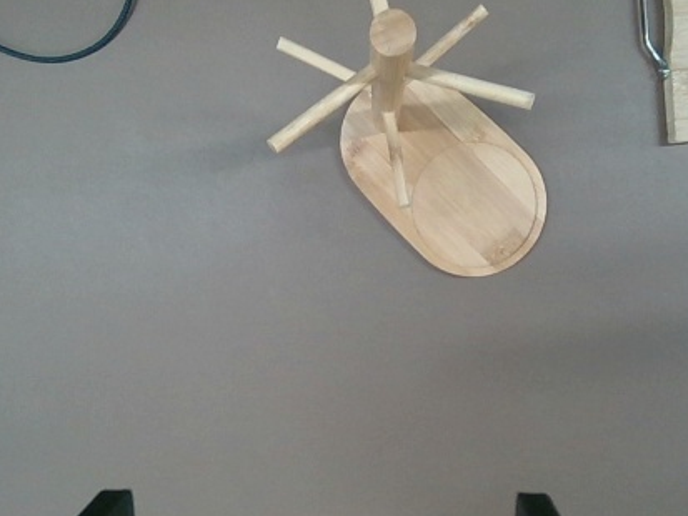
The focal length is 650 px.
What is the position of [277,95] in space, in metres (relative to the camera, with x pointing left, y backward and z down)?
(0.064, -0.630, -0.155)

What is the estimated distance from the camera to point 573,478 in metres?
0.634

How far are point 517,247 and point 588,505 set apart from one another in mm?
275

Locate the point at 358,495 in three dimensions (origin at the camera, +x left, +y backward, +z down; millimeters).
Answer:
(-15, -645, 241)

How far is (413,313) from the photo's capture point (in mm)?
633

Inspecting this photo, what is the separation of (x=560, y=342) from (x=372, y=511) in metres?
0.256

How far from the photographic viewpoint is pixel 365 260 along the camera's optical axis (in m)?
0.633

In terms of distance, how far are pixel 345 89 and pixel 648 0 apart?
38.4cm

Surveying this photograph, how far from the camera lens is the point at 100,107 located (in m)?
0.638

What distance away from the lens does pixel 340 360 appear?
639 millimetres

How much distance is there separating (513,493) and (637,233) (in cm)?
28.6

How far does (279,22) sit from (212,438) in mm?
414

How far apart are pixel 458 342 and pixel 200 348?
10.10 inches

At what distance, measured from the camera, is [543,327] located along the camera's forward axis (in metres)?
0.628

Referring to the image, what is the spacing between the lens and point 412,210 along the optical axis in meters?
0.619

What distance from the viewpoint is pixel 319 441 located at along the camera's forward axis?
0.645 meters

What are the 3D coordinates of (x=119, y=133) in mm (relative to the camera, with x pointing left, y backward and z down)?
(218, -639, -120)

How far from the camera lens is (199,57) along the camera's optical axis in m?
0.631
